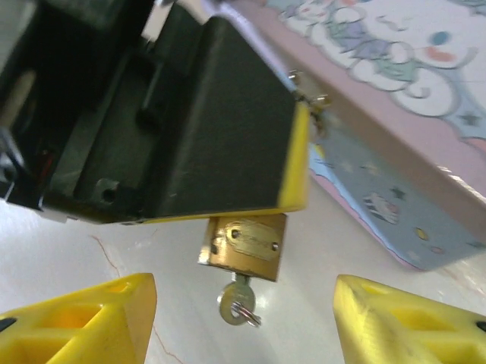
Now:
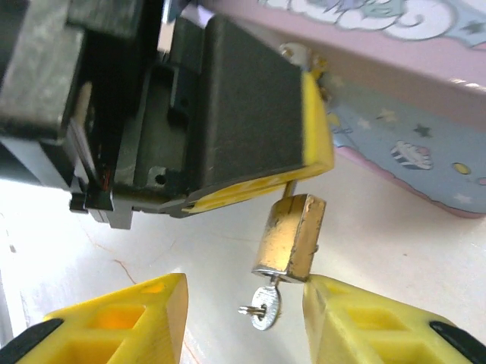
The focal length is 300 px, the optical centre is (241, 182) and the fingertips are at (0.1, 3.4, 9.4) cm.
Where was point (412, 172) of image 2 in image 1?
[377, 220]
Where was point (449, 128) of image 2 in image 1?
[422, 200]
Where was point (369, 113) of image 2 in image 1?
[355, 160]
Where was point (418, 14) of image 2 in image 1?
[425, 86]
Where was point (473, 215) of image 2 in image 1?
[417, 269]
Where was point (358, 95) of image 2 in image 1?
[351, 142]
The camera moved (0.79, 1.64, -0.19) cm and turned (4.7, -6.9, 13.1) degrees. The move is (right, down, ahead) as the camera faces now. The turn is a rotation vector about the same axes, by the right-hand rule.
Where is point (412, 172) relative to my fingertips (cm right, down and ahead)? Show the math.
Same point in image 1: (377, 220)
Lens distortion: small
Corrected for the turn = (377, 220) rotated by (-4.7, 6.9, -13.1) degrees = (433, 210)
Shift in y = 210 - 172 = 38 px
Pixels from centre = 210 - 182 = 28 px
Depth = (focal length · move down - pixels from centre · move ahead) / shift = (300 · 1.64 - 28 · (-0.19)) / 38 = (492 - (-5.32)) / 38 = 497.32 / 38 = 13.1 cm
Right of the camera = (x - centre x) · depth / focal length = (412 - 241) · 13.1 / 300 = 7.5 cm
Down from the camera = (y - centre y) · depth / focal length = (172 - 182) · 13.1 / 300 = -0.4 cm
Offset = (right, down, depth) - fingertips = (7.5, -0.4, 13.1) - (0.1, 3.4, 9.4) = (7.4, -3.8, 3.7) cm
Between the fingers? no
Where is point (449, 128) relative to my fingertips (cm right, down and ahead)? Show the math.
Same point in image 1: (422, 200)
Lens distortion: small
Corrected for the turn = (422, 200) rotated by (-4.7, 6.9, -13.1) degrees = (478, 178)
Shift in y = 178 - 128 = 50 px
Pixels from centre = 178 - 182 = -4 px
Depth = (focal length · move down - pixels from centre · move ahead) / shift = (300 · 1.64 - (-4) · (-0.19)) / 50 = (492 - 0.76) / 50 = 491.24 / 50 = 9.8 cm
Right of the camera = (x - centre x) · depth / focal length = (449 - 241) · 9.8 / 300 = 6.8 cm
Down from the camera = (y - centre y) · depth / focal length = (128 - 182) · 9.8 / 300 = -1.8 cm
Offset = (right, down, depth) - fingertips = (6.8, -1.8, 9.8) - (0.1, 3.4, 9.4) = (6.7, -5.2, 0.4) cm
Between the fingers? no
